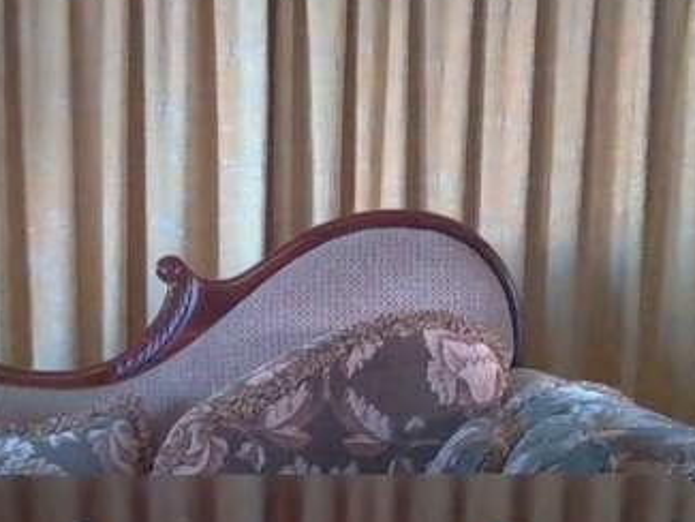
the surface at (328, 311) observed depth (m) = 1.9
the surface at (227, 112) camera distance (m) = 2.4
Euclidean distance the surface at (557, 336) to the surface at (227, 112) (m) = 1.2
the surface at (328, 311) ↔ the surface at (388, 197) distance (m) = 0.7
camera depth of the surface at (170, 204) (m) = 2.4
